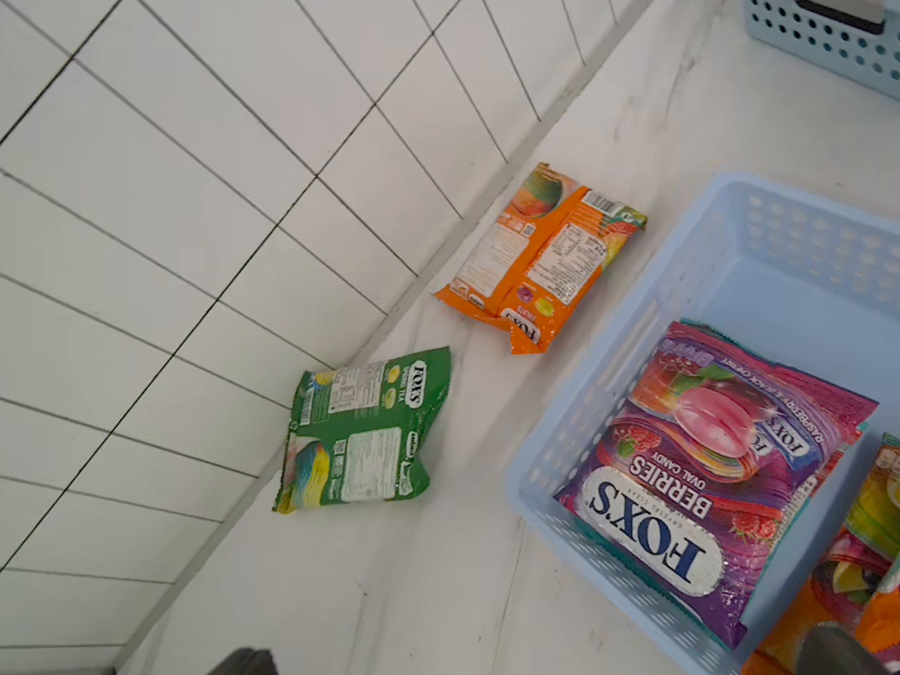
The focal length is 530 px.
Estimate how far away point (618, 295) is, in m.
0.442
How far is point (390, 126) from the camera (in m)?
0.462
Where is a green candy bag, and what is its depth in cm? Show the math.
Location: (363, 416)
Endpoints: (355, 367), (370, 500)
Size in pixels = sqrt((370 - 355)^2 + (500 - 367)^2) = 134 px
Real size: about 12.1 cm
Distance = focal length * real size / size in pixels = 530 * 12.1 / 134 = 47.9 cm
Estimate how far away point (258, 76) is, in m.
0.376
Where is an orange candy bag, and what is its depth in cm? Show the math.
Location: (561, 230)
Endpoints: (490, 322), (595, 190)
Size in pixels = sqrt((595 - 490)^2 + (322 - 190)^2) = 169 px
Real size: about 14.2 cm
Distance = focal length * real size / size in pixels = 530 * 14.2 / 169 = 44.5 cm
